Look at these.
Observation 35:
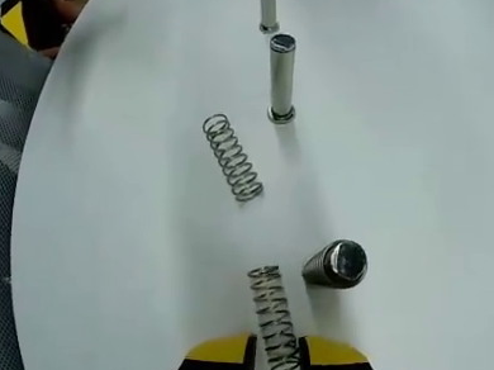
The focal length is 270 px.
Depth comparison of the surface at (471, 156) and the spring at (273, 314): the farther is the surface at (471, 156).
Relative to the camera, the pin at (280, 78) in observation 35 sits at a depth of 13 centimetres.
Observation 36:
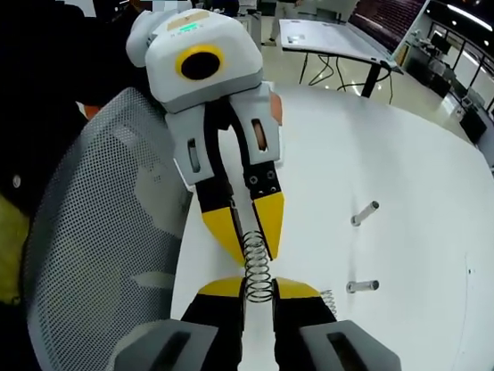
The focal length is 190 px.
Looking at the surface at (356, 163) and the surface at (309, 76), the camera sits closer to the surface at (356, 163).
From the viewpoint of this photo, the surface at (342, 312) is 18 centimetres away.
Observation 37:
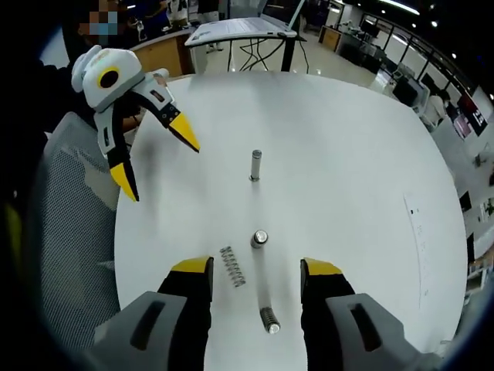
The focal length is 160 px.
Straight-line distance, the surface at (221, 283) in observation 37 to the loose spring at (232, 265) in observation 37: 3 centimetres.
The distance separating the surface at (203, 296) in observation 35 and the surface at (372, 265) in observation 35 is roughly 9 centimetres.
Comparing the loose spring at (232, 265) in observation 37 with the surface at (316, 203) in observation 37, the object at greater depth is the surface at (316, 203) in observation 37.
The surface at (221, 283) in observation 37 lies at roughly 18 centimetres from the camera.
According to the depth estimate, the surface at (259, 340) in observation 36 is 17 centimetres from the camera.
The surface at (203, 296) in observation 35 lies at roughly 13 centimetres from the camera.
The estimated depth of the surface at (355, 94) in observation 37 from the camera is 41 centimetres.
